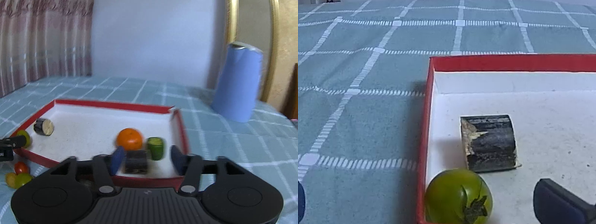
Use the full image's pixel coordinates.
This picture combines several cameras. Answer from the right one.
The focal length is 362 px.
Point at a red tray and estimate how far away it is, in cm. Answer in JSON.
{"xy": [570, 62], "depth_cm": 30.3}
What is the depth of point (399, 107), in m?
0.302
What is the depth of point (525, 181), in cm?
21.0
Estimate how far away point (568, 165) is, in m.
0.220
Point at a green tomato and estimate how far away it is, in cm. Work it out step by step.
Pixel: (458, 198)
Edges: (424, 196), (492, 198)
Apparent span = √((492 − 424)² + (198 − 196)²) = 68 px
Real span ≈ 3.3 cm
Distance = focal length × real span / apparent span = 362 × 3.3 / 68 = 17.6 cm
